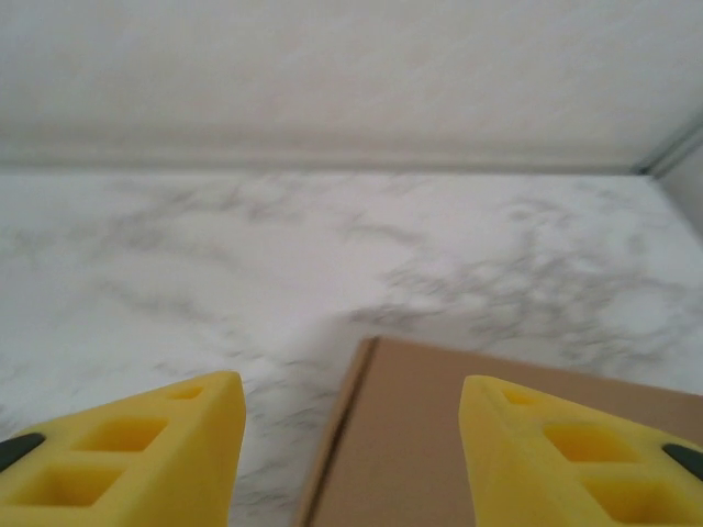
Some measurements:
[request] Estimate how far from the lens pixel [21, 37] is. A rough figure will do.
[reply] 12 inches
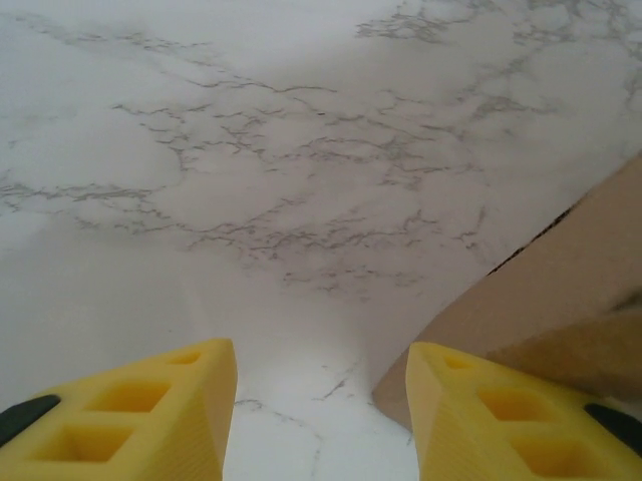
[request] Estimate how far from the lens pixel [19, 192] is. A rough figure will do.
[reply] 7 inches
